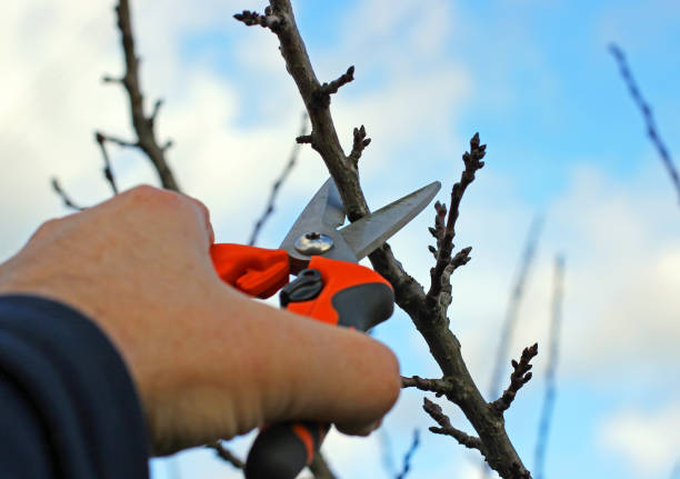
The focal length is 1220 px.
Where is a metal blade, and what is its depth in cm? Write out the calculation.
Location: (387, 220)
Opposite edges: (349, 245), (440, 185)
Span in the image = sqrt((440 - 349)^2 + (245 - 185)^2) = 109 px
Actual span: about 4.5 cm
Distance from the camera = focal length * actual span / span in the image = 1220 * 4.5 / 109 = 50.4 cm
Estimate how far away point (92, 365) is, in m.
0.334
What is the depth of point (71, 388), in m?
0.330
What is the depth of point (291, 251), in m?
0.484
